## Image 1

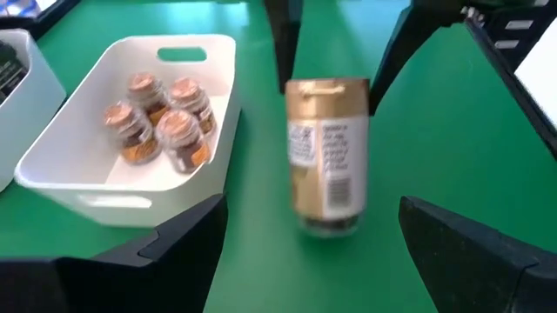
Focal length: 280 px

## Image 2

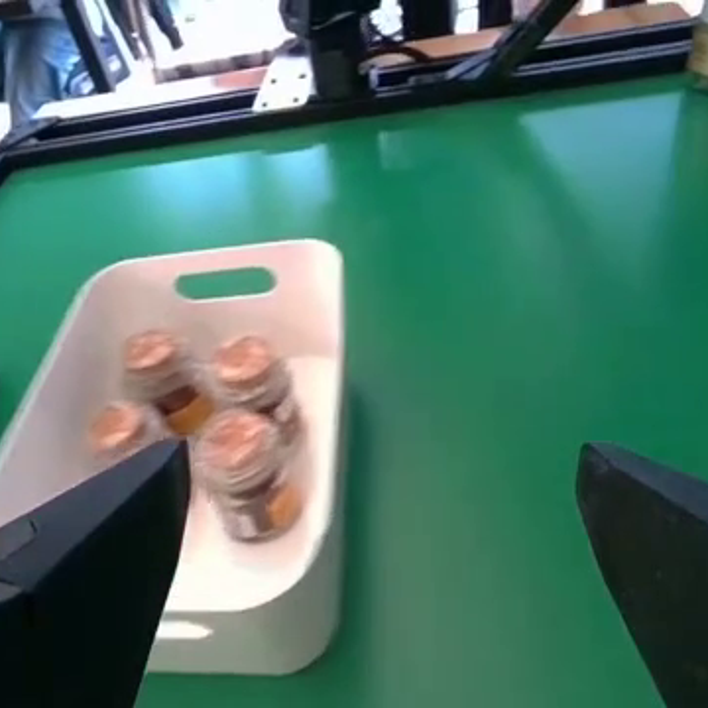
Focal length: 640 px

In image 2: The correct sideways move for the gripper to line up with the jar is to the left.
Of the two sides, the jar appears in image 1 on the left.
